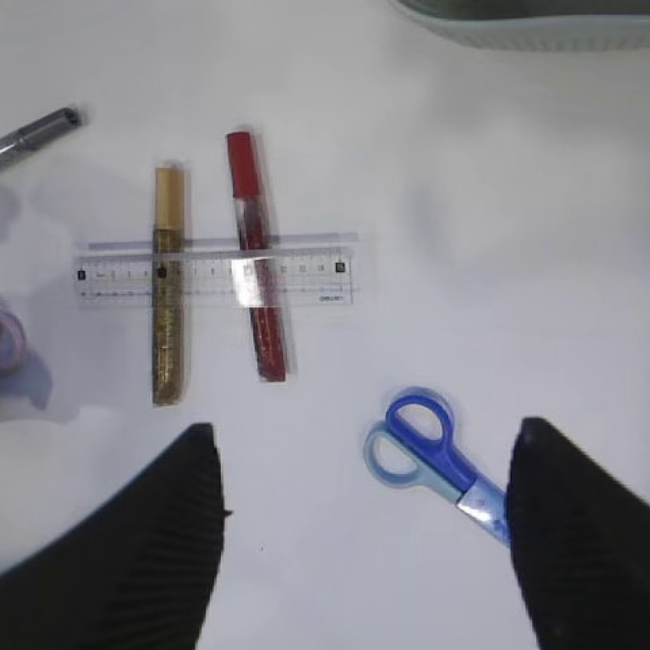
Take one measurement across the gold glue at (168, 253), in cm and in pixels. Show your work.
Physical span ≈ 13.1 cm
Opposite edges: (168, 164), (168, 404)
Apparent span = 404 - 164 = 240 px
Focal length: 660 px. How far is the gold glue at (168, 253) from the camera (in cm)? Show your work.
Distance from the camera = focal length * physical span / apparent span = 660 * 13.1 / 240 = 36.0 cm
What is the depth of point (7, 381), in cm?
41.4
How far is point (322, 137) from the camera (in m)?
0.335
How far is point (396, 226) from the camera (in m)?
0.330
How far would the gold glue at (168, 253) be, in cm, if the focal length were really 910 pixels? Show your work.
Distance from the camera = focal length * physical span / apparent span = 910 * 13.1 / 240 = 49.7 cm
